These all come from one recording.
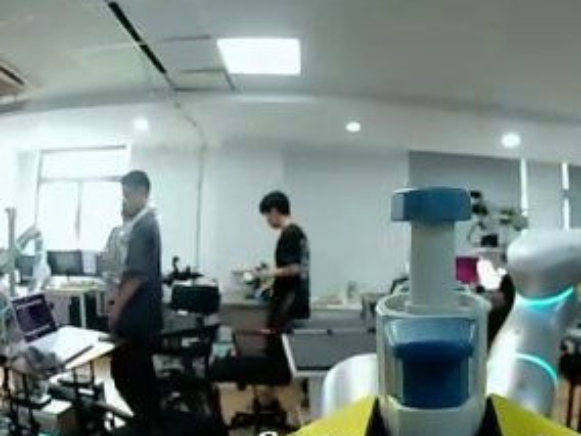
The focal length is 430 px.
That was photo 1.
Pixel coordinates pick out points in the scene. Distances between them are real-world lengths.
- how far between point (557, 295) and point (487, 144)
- Approximately 4.79 metres.
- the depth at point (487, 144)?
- The camera is 4.80 metres from point (487, 144).
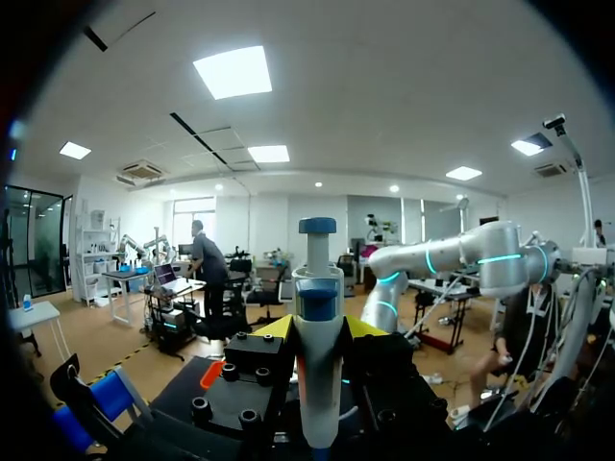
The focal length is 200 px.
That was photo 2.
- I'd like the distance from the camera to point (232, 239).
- Close to 5.08 metres.
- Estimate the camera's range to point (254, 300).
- About 2.41 metres from the camera.
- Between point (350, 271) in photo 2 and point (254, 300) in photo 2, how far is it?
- Around 2.88 metres, point to point.
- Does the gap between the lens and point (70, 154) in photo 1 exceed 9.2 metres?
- Nope
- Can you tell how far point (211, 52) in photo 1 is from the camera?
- 3.08 metres.
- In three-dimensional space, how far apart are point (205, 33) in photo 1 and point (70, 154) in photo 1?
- Somewhere around 3.86 metres.
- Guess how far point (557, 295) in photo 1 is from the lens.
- Roughly 0.54 metres.
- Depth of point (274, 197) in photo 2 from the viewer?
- It's 5.19 metres away.
